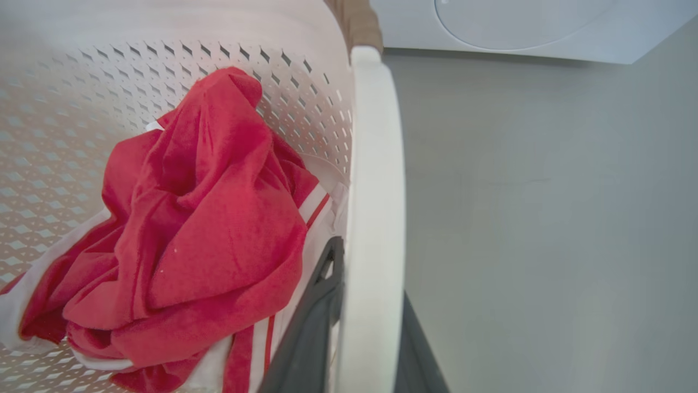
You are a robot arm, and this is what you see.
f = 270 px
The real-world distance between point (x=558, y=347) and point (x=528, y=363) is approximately 2.5 cm.
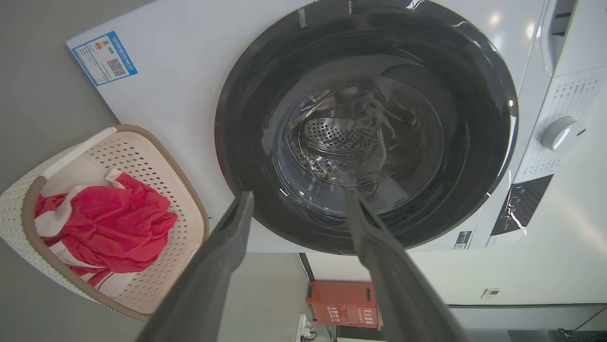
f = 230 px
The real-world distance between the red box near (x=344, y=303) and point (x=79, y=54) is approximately 162.6 cm.
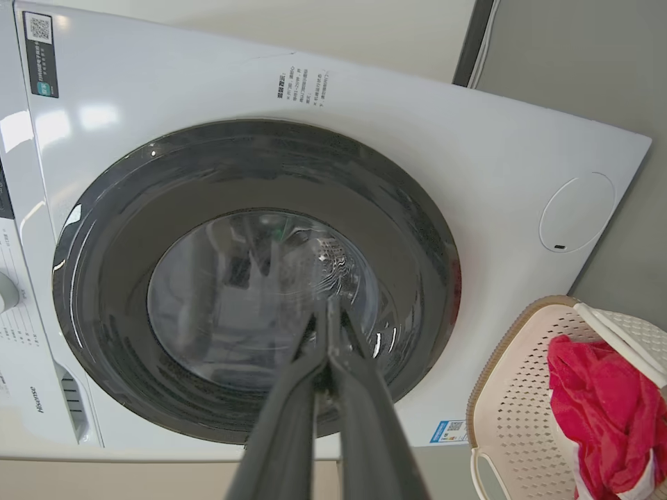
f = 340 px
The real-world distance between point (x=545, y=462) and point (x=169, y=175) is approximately 61.3 cm.
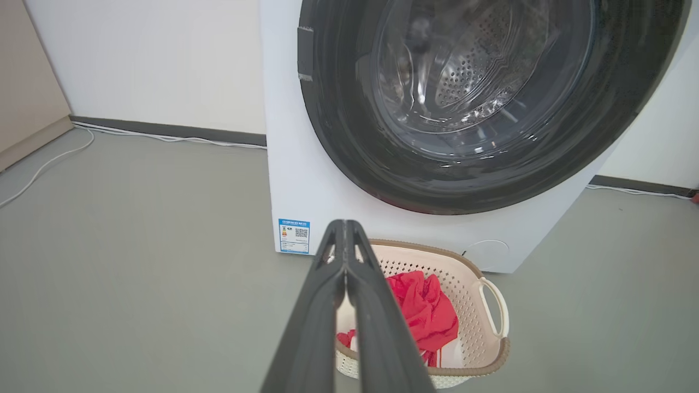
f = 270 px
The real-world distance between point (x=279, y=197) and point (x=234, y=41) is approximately 65.3 cm.
